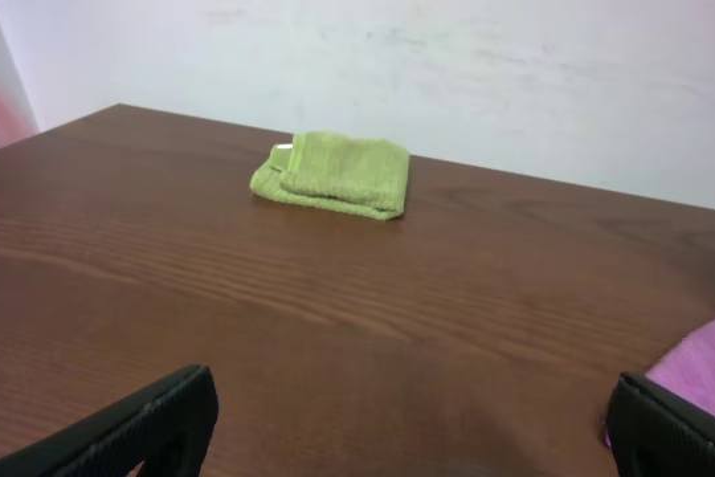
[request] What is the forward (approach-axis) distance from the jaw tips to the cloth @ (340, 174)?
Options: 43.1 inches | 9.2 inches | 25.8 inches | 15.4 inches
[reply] 15.4 inches
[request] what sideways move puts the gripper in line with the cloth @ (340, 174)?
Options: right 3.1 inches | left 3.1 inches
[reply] left 3.1 inches
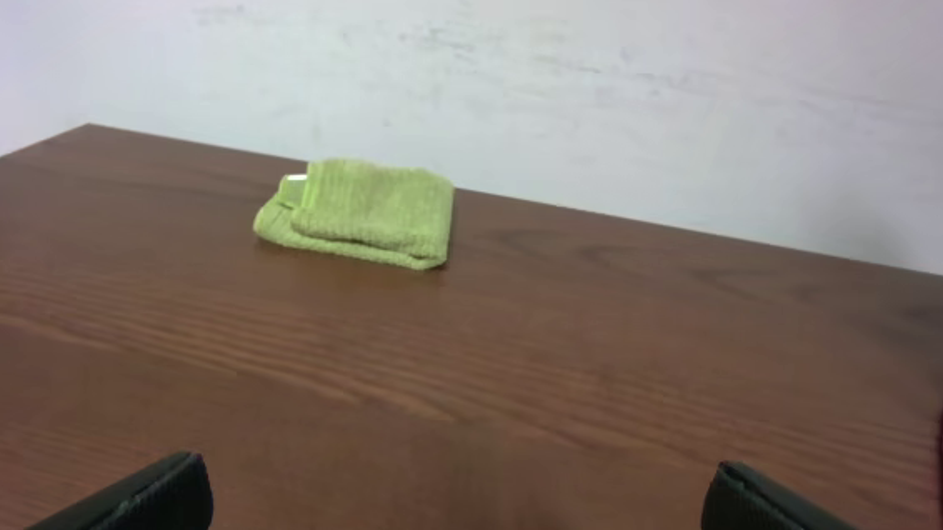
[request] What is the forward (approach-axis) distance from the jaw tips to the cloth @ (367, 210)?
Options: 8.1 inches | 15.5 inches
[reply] 15.5 inches
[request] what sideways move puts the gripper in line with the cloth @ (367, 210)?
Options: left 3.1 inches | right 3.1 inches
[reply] left 3.1 inches
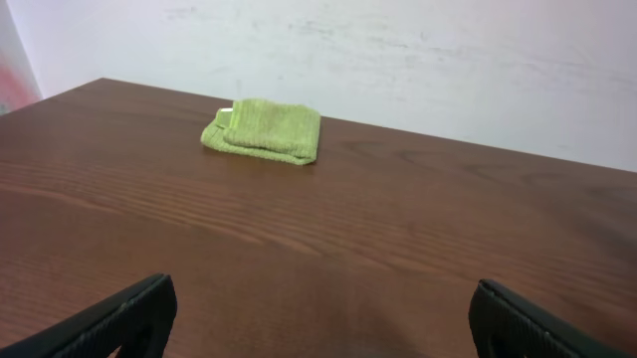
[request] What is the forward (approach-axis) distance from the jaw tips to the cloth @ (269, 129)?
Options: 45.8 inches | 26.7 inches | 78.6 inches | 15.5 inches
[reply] 15.5 inches
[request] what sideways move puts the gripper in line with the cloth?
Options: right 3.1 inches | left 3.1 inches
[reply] left 3.1 inches
